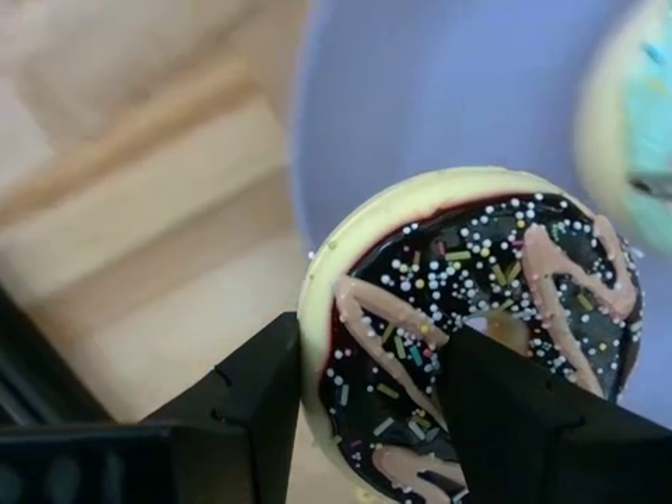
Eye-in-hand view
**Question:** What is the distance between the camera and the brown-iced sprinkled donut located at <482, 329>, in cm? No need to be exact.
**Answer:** 9 cm or so.

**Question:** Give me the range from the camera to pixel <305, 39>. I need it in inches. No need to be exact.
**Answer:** I'd estimate 6 in.

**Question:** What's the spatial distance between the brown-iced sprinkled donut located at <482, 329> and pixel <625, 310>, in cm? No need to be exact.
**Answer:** About 3 cm apart.

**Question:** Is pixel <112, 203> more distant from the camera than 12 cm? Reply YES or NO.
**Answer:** YES.

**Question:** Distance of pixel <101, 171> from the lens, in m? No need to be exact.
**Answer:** Depth: 0.17 m.

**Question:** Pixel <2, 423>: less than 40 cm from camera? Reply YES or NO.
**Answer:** YES.

